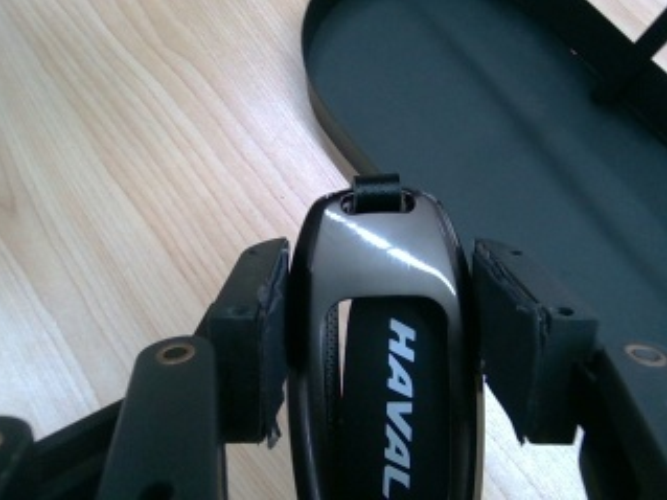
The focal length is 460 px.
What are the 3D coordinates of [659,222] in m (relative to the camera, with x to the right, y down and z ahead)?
(0.177, -0.015, 0.242)

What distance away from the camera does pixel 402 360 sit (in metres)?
0.088

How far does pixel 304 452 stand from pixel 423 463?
0.023 m

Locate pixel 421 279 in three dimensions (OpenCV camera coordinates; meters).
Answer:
(0.018, 0.006, 0.091)

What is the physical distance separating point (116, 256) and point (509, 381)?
22.0 cm

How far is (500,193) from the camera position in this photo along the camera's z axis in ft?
0.814

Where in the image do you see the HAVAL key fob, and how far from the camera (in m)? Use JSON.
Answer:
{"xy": [385, 344], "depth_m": 0.089}

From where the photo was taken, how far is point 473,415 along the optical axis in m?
0.088

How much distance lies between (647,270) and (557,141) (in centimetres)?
8.5

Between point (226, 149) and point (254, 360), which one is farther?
point (226, 149)

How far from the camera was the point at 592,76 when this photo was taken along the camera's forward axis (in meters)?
0.266

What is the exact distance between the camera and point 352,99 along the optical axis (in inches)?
10.39

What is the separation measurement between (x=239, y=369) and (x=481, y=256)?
0.053 metres

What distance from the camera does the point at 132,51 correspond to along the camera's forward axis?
276 mm

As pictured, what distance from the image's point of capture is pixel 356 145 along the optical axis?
0.230 m

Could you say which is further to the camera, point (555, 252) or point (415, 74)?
point (415, 74)

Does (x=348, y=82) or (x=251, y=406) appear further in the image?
(x=348, y=82)

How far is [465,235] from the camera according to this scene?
0.795 feet
